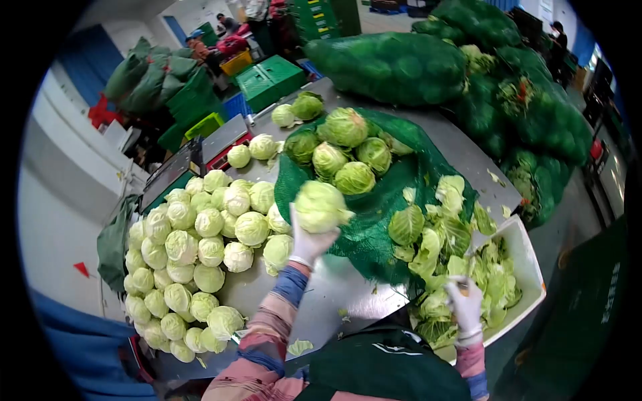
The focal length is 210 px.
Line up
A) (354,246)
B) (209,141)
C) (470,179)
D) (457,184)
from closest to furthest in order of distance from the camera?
(354,246) < (457,184) < (470,179) < (209,141)

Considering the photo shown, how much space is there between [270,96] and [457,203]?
1.243 meters

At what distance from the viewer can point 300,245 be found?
18.28 inches

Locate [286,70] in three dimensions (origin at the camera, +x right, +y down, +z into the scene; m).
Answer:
(-0.305, -0.945, 1.211)

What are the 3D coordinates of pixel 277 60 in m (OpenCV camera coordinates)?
(-0.419, -1.168, 1.332)

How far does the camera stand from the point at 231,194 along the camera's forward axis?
687 millimetres

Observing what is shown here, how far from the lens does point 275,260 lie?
61.8 centimetres

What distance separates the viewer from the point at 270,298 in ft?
1.257

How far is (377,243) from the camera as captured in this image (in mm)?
657

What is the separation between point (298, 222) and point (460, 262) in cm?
51.2

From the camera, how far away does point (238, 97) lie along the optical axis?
271.5 cm

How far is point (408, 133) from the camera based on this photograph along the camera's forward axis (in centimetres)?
66.2

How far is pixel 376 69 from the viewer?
0.754m

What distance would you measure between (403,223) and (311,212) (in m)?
0.375

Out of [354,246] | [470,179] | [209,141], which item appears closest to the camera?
[354,246]

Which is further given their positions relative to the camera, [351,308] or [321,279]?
[321,279]

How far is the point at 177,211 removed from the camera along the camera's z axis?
0.598 metres

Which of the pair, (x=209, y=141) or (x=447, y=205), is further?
(x=209, y=141)

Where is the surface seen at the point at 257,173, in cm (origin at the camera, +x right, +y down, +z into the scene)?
(-34.2, -14.6, 93.1)

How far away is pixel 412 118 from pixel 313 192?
0.764 metres

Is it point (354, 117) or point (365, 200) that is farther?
point (365, 200)

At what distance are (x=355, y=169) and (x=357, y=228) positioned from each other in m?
0.203

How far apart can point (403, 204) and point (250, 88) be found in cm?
127.9
